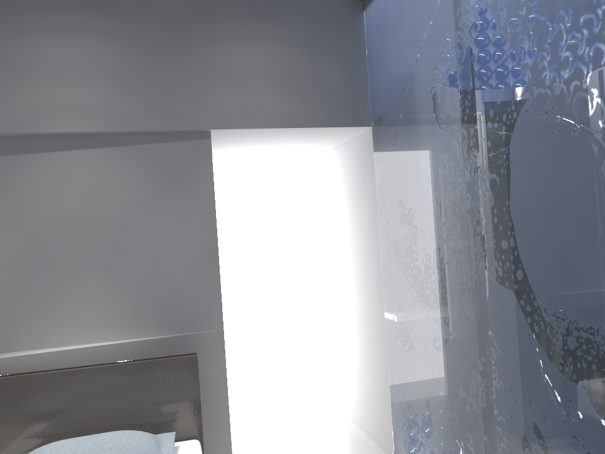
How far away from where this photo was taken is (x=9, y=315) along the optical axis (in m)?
2.79

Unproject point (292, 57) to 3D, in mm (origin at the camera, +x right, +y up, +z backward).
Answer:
(-57, 964, -3156)

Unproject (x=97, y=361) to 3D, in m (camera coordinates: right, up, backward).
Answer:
(-1.05, -0.68, -2.81)

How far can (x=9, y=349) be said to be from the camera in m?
2.78

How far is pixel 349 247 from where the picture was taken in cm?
385

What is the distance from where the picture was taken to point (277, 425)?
160 inches

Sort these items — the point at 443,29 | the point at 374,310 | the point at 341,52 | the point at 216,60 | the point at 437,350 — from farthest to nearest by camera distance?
the point at 374,310
the point at 341,52
the point at 216,60
the point at 437,350
the point at 443,29

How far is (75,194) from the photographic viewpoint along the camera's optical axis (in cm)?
287

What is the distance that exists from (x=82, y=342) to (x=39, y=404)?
37 centimetres

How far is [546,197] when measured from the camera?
1786mm

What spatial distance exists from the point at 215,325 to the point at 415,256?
45.0 inches

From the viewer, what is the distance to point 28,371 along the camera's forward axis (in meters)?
2.70

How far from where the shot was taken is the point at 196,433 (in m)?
2.77

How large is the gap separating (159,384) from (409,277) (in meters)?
1.38

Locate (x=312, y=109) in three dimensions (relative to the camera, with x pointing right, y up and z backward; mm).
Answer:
(57, 674, -3183)

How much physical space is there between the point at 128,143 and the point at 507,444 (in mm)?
2284

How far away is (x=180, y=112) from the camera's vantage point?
2977 millimetres

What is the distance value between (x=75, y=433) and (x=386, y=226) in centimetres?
191

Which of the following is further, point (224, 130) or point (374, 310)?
point (374, 310)

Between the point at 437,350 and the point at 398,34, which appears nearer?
the point at 437,350

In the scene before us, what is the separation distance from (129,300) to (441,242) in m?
1.63

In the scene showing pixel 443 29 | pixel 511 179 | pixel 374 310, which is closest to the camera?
pixel 511 179

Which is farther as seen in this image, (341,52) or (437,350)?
(341,52)
